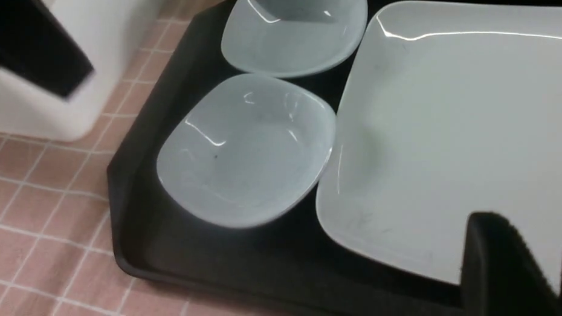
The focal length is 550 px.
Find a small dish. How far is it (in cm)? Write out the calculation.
Position in the image: (245, 150)
Edge pixels: (192, 214), (305, 90)
Apparent span = √((305 - 192)² + (214 - 90)²) = 168 px
Real span ≈ 13.2 cm
Depth = focal length · real span / apparent span = 550 · 13.2 / 168 = 43.2 cm
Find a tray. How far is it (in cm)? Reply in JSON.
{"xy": [274, 265], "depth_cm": 39.4}
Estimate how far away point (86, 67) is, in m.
0.29
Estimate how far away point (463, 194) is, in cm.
39.8
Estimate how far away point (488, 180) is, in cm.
40.2
